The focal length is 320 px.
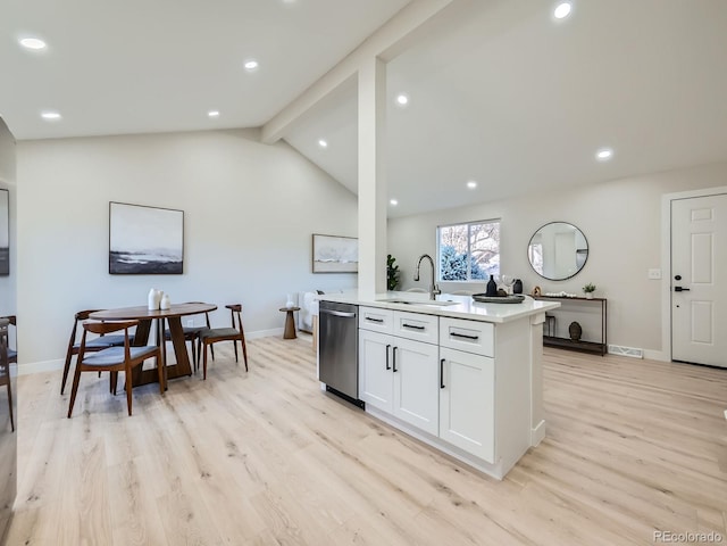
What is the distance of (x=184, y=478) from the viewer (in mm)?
1792

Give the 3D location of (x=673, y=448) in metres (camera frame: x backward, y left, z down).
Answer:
(-2.06, -2.00, 1.14)

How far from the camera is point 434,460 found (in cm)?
196

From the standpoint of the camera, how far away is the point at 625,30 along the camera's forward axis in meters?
2.67

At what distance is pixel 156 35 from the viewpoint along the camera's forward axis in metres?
2.52

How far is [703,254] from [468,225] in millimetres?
3198

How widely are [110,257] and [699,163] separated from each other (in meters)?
7.39

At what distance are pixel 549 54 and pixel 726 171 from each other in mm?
2674

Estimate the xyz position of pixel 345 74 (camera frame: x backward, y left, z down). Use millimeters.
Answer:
(-3521, 195, -2191)

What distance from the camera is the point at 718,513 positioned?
151cm

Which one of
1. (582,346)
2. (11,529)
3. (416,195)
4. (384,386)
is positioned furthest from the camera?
(416,195)

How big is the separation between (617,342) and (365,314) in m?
4.00

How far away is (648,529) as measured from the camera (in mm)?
1417

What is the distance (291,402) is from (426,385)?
1353mm

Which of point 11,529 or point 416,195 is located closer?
point 11,529

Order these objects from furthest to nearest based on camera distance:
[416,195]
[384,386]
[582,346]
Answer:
[416,195], [582,346], [384,386]

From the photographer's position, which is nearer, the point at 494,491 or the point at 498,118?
the point at 494,491

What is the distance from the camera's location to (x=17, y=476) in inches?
70.2

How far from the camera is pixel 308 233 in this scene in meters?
6.21

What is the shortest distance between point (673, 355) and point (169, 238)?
6862mm

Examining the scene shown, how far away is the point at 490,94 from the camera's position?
3621 millimetres

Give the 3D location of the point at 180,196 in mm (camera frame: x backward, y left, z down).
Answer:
(-4707, 2710, -1133)

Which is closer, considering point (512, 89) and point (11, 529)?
point (11, 529)
